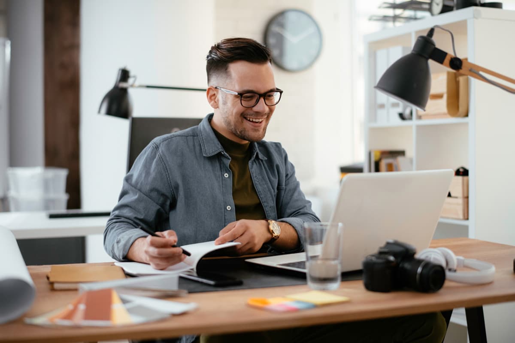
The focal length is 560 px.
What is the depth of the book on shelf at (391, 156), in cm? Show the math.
Opposite edges: (370, 157), (405, 155)
Physical span parallel to the image plane ~ 17.8 cm
Span in the image = sqrt((405 - 370)**2 + (157 - 155)**2) = 35 px
Depth = focal length * physical span / span in the image = 560 * 17.8 / 35 = 284.8 cm
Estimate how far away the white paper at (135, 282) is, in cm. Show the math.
Opposite edges: (80, 284), (178, 283)
Physical span parallel to the image plane ~ 17.4 cm
Span in the image = sqrt((178 - 80)**2 + (284 - 283)**2) = 98 px
Depth = focal length * physical span / span in the image = 560 * 17.4 / 98 = 99.4 cm
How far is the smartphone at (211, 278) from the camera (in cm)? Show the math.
Opposite edges: (182, 273), (241, 284)
Physical span parallel to the image plane ~ 12.1 cm
Span in the image = sqrt((241 - 182)**2 + (284 - 273)**2) = 60 px
Depth = focal length * physical span / span in the image = 560 * 12.1 / 60 = 112.9 cm
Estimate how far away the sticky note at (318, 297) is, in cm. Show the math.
Opposite edges: (286, 296), (349, 299)
Physical span parallel to the image plane ~ 11.1 cm
Span in the image = sqrt((349 - 286)**2 + (299 - 296)**2) = 63 px
Depth = focal length * physical span / span in the image = 560 * 11.1 / 63 = 98.7 cm
